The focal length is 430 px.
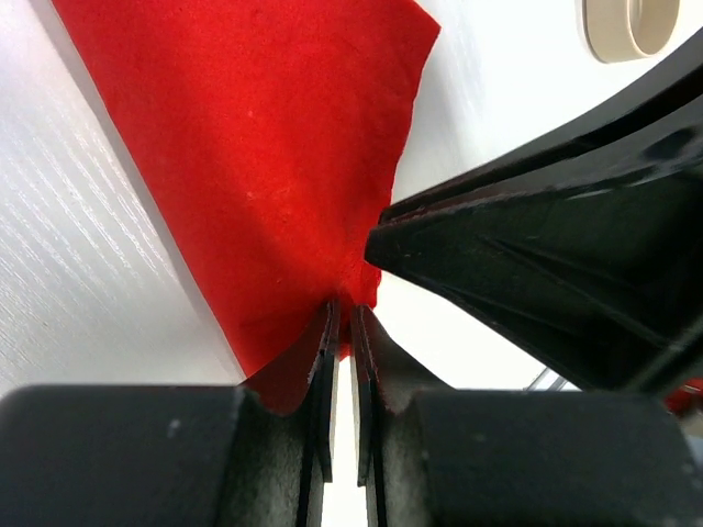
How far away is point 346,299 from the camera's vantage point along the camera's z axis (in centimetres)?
15.6

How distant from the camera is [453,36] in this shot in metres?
0.165

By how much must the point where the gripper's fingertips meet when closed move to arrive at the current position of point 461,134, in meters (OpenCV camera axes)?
(0.048, -0.072, 0.027)

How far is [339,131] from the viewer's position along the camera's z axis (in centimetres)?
14.6

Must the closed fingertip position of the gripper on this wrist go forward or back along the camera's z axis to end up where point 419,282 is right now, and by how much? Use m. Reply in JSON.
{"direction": "back", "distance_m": 0.018}

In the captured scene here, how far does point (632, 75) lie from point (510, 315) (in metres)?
0.192

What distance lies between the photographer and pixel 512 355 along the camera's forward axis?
0.736 feet

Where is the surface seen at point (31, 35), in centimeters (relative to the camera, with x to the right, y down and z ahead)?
(-7.5, -5.4, 10.0)

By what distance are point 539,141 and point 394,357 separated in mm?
73

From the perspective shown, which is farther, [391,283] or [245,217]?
[391,283]

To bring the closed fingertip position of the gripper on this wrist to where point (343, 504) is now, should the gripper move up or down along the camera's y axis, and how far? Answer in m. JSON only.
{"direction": "down", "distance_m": 0.083}

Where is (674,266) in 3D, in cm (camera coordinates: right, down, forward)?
(7.4, 0.0, 9.8)

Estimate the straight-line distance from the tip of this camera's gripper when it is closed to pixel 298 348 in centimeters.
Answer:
4.6

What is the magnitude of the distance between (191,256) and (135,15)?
0.064m

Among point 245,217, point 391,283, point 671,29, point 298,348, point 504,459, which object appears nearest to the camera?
point 504,459

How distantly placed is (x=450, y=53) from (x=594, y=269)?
10.4 centimetres

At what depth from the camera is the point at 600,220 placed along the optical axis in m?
0.098

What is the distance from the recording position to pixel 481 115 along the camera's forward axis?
18.0 centimetres

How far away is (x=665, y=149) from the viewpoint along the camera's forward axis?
3.25 inches

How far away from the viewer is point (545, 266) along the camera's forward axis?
11.0cm

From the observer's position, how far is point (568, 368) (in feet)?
0.379

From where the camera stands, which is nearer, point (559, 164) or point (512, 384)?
point (559, 164)

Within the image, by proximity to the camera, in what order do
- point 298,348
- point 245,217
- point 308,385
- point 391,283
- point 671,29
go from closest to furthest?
point 308,385 → point 298,348 → point 245,217 → point 391,283 → point 671,29

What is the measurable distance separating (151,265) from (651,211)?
0.127 m

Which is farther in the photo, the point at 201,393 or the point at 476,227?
the point at 476,227

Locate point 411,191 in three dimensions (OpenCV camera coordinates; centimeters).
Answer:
(2.3, -2.9, 16.8)

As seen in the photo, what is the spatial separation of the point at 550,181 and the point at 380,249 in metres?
0.050
